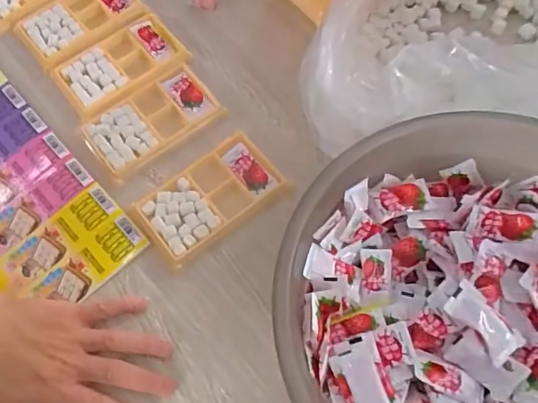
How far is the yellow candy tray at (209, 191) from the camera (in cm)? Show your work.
Opposite edges: (150, 242), (267, 159)
True span ≈ 13.2 cm
Apparent span = sqrt((267 - 150)^2 + (242 - 159)^2) = 143 px
Focal length ≈ 460 px
Depth = focal length * true span / apparent span = 460 * 13.2 / 143 = 42.5 cm
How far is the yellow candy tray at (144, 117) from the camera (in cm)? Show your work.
Opposite edges: (94, 157), (205, 85)
True span ≈ 13.0 cm
Apparent span = sqrt((205 - 94)^2 + (157 - 85)^2) = 132 px
Depth = focal length * true span / apparent span = 460 * 13.0 / 132 = 45.3 cm
